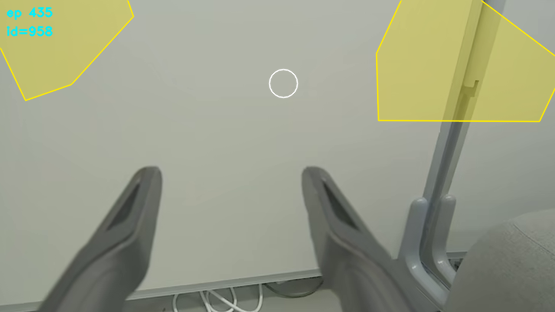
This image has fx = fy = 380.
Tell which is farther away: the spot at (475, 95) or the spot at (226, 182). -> spot at (475, 95)
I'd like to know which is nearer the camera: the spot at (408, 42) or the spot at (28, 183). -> spot at (28, 183)
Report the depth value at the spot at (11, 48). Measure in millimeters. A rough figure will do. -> 498
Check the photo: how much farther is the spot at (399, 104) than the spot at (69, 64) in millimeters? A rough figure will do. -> 213
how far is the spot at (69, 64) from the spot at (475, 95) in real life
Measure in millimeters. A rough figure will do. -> 754
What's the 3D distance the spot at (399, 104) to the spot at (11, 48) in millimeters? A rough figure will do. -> 663
